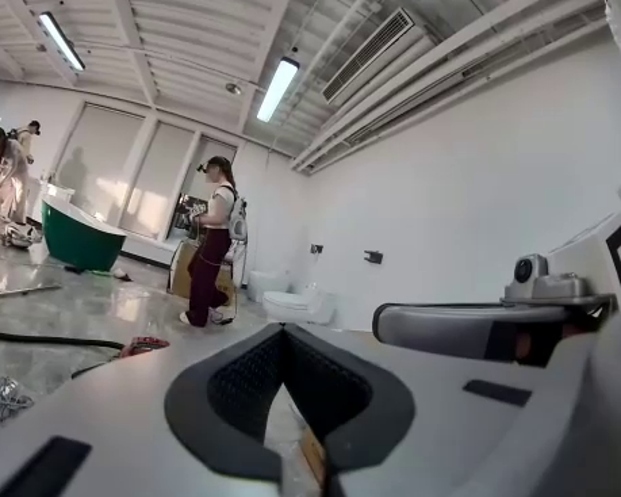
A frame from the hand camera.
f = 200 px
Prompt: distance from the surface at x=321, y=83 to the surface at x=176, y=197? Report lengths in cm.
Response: 292.2 centimetres

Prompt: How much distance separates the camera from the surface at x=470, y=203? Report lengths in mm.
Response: 1303 millimetres

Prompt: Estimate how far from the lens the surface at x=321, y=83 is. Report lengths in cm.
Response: 200.5 centimetres

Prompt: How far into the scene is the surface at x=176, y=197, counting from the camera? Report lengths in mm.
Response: 3023 millimetres

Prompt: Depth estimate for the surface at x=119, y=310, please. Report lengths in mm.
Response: 1265 millimetres

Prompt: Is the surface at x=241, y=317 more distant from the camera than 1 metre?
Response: Yes

